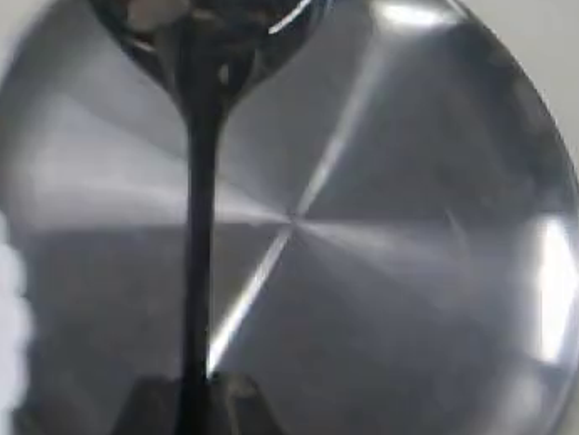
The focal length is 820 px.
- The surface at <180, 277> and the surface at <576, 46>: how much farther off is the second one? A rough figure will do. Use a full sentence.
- In this image, the surface at <576, 46> is behind the surface at <180, 277> by roughly 12 cm.
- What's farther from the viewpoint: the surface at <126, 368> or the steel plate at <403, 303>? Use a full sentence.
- Between the surface at <126, 368> and the steel plate at <403, 303>, the one lying at greater depth is the steel plate at <403, 303>.
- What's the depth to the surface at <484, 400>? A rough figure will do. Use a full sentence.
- The camera sees the surface at <484, 400> at a depth of 33 cm.
